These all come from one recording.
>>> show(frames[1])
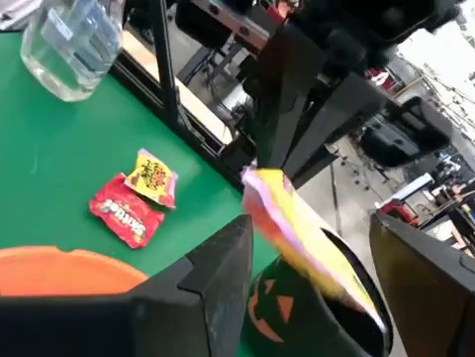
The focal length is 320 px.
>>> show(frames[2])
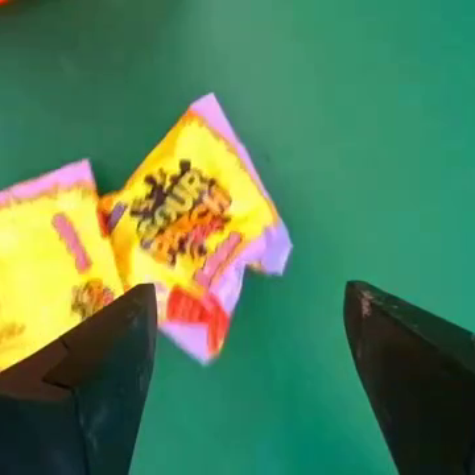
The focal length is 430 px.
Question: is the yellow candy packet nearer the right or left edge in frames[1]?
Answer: left

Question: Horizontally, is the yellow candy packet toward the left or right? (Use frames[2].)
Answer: left

